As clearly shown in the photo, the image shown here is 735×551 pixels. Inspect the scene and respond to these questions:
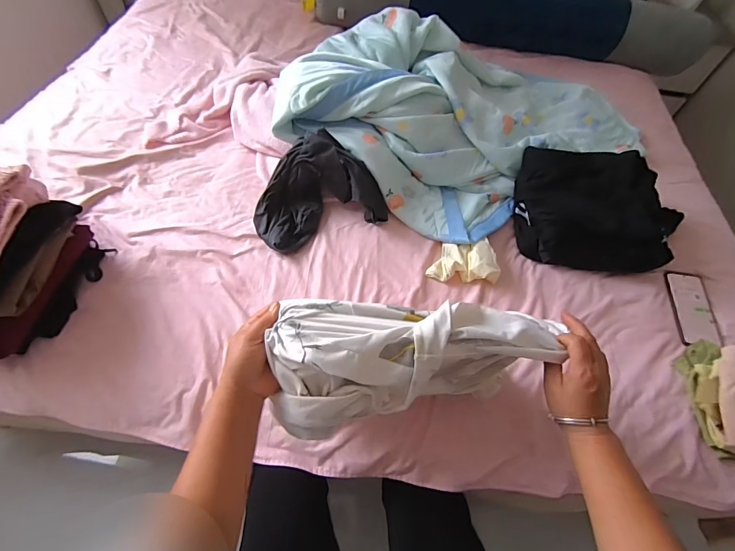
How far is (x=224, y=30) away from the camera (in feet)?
3.836

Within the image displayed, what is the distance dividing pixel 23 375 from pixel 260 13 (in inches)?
49.18

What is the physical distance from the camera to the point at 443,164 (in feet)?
2.706

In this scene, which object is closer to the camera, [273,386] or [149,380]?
[273,386]

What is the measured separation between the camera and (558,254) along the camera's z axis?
0.758m

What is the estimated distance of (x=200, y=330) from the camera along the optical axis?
637 millimetres

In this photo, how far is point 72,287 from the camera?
2.158ft

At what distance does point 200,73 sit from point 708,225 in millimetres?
1354

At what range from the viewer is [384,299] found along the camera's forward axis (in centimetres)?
69.4

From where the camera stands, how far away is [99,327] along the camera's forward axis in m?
0.634

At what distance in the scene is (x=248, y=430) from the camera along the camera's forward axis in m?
0.409

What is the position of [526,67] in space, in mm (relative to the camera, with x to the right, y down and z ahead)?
(546, -714, 1266)

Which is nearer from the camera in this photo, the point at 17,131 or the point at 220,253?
the point at 220,253

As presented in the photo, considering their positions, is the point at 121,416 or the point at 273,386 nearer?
the point at 273,386

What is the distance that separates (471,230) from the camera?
2.523 feet

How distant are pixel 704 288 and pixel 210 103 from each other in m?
1.199

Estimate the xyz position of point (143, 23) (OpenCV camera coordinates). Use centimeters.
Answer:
(-69.5, -77.9, 114.2)

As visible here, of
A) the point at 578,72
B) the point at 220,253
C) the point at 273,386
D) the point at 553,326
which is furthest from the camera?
the point at 578,72

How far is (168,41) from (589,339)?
1.336 m

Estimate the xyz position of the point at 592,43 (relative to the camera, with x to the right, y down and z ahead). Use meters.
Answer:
(0.757, -0.780, 1.238)

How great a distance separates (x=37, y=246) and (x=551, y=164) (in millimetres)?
969

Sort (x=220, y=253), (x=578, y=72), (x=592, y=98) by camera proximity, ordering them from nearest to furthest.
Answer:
(x=220, y=253) < (x=592, y=98) < (x=578, y=72)

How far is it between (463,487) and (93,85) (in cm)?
124.4
